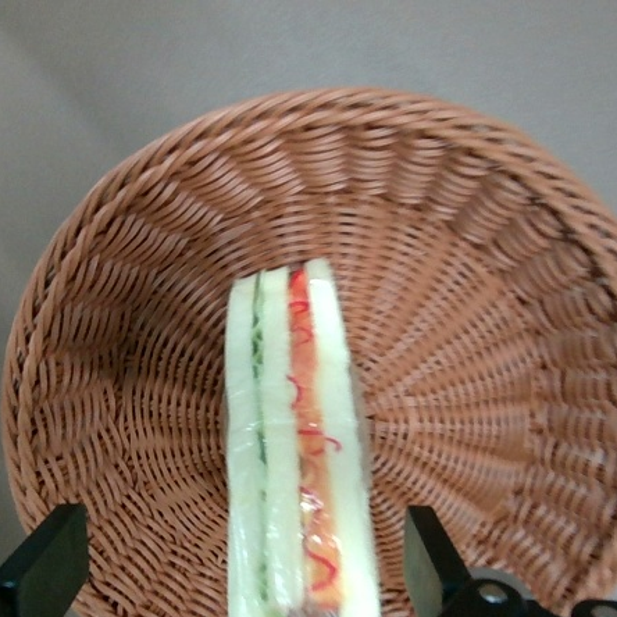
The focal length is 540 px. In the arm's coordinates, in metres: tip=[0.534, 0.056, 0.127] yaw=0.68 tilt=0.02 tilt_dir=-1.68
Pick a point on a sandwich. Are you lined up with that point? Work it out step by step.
Sandwich: pixel (300, 445)
Spot straight below the gripper: (256, 473)
Gap right in the image ≈ 0.016 m
Gap up in the image ≈ 0.009 m
Image right, in the arm's axes = (cos(yaw), sin(yaw)) = (cos(0.68), sin(0.68)) = (0.778, 0.629)
Image up, in the arm's axes = (-sin(yaw), cos(yaw)) = (-0.629, 0.778)
Move = gap right · image right + gap up · image up = 0.016 · (0.778, 0.629) + 0.009 · (-0.629, 0.778) = (0.007, 0.017) m
Goal = tip + move = (0.534, 0.056) + (0.007, 0.017) = (0.541, 0.073) m
Length of the move = √(0.007² + 0.017²) = 0.018 m
Lined up (within 0.02 m)? 0.018 < 0.02, so yes
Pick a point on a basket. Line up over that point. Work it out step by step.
Basket: pixel (121, 362)
Spot straight below the gripper: (256, 473)
Gap right in the image ≈ -0.073 m
Gap up in the image ≈ 0.023 m
Image right, in the arm's axes = (cos(yaw), sin(yaw)) = (cos(0.68), sin(0.68)) = (0.778, 0.629)
Image up, in the arm's axes = (-sin(yaw), cos(yaw)) = (-0.629, 0.778)
Move = gap right · image right + gap up · image up = -0.073 · (0.778, 0.629) + 0.023 · (-0.629, 0.778) = (-0.071, -0.028) m
Goal = tip + move = (0.534, 0.056) + (-0.071, -0.028) = (0.463, 0.028) m
Length of the move = √((-0.071)² + (-0.028)²) = 0.076 m
Already lined up (within 0.02 m)? 0.076 ≥ 0.02, so no
